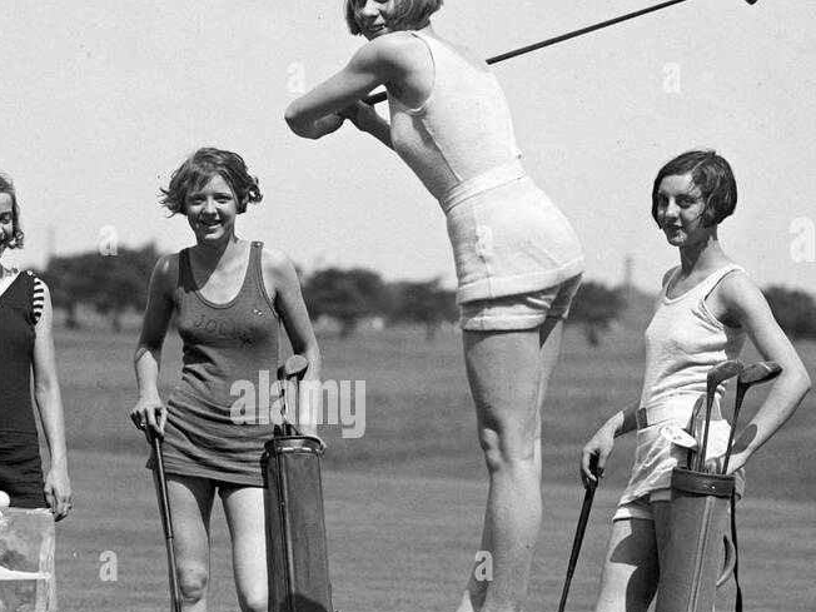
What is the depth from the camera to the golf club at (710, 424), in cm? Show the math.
Edge pixels: (725, 361), (706, 474)
True span across the view ≈ 34.0 cm
Span in the image = √((725 − 706)² + (474 − 361)²) = 115 px
Focal length ≈ 1880 px
Distance = focal length × true span ÷ span in the image = 1880 × 34.0 ÷ 115 = 555.8 cm
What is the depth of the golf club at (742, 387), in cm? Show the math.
Edge pixels: (736, 362), (727, 474)
True span across the view ≈ 33.3 cm
Span in the image = √((736 − 727)² + (474 − 362)²) = 112 px
Distance = focal length × true span ÷ span in the image = 1880 × 33.3 ÷ 112 = 559.0 cm
